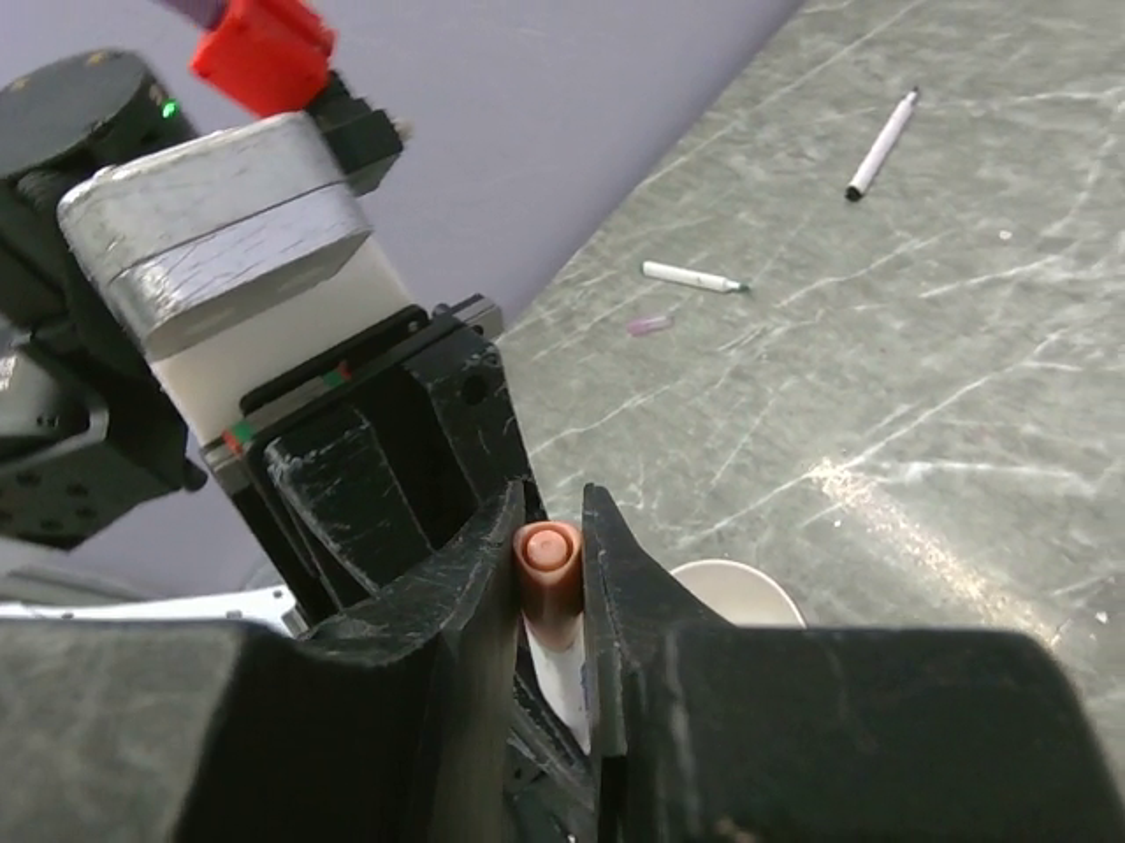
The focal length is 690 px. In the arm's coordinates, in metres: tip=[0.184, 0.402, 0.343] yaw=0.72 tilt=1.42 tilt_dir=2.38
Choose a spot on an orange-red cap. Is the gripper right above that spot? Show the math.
Orange-red cap: at (549, 561)
Spot straight below the gripper: (881, 697)
Offset right in the picture ≈ 0.014 m (as if seen from straight overhead; perspective puts the point's pixel left of the landing spot)
Offset up in the picture ≈ -0.020 m (as if seen from straight overhead; perspective puts the point's pixel above the landing spot)
Picture right, in the arm's axes = (cos(yaw), sin(yaw)) = (cos(0.72), sin(0.72)) = (0.752, 0.659)
Picture up, in the arm's axes = (-sin(yaw), cos(yaw)) = (-0.659, 0.752)
Move = offset right × picture right + offset up × picture up = 0.014 × (0.752, 0.659) + (-0.020) × (-0.659, 0.752) = (0.024, -0.006) m
New position = tip + move = (0.184, 0.402) + (0.024, -0.006) = (0.208, 0.396) m
Distance to move = √(0.024² + (-0.006)²) = 0.025 m
Lined up (within 0.02 m)? 0.025 ≥ 0.02, so no
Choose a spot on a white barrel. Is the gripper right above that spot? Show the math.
White barrel: at (568, 666)
Spot straight below the gripper: (881, 697)
Offset right in the picture ≈ -0.006 m
Offset up in the picture ≈ -0.031 m (as if seen from straight overhead; perspective puts the point's pixel above the landing spot)
Picture right, in the arm's axes = (cos(yaw), sin(yaw)) = (cos(0.72), sin(0.72)) = (0.752, 0.659)
Picture up, in the arm's axes = (-sin(yaw), cos(yaw)) = (-0.659, 0.752)
Move = offset right × picture right + offset up × picture up = -0.006 × (0.752, 0.659) + (-0.031) × (-0.659, 0.752) = (0.016, -0.027) m
New position = tip + move = (0.184, 0.402) + (0.016, -0.027) = (0.200, 0.375) m
Distance to move = √(0.016² + (-0.027)²) = 0.031 m
Lined up (within 0.02 m)? 0.031 ≥ 0.02, so no
